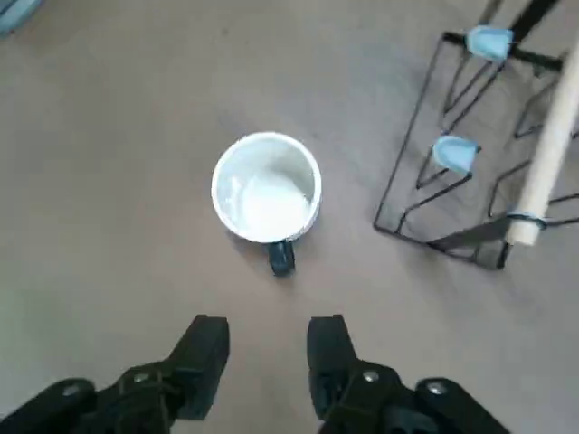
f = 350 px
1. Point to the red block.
Red block not visible
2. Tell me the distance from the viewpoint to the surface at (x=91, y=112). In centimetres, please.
Roughly 42.4 cm
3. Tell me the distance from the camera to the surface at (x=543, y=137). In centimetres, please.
Roughly 19.3 cm
